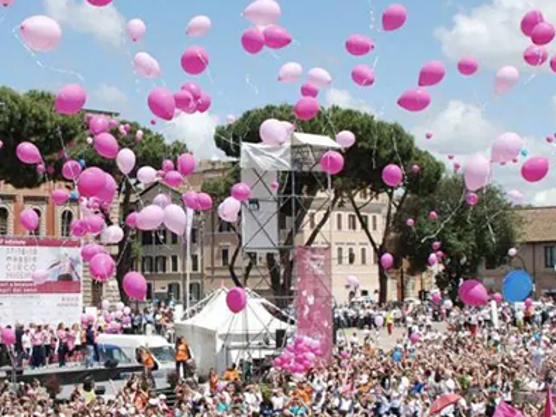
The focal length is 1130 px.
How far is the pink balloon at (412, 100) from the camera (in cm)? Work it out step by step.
Edge pixels: (396, 100), (431, 100)
Actual size ≈ 32.5 cm
Apparent size = 431 - 396 = 35 px
Depth = focal length × actual size / apparent size = 1130 × 32.5 / 35 = 1049.3 cm
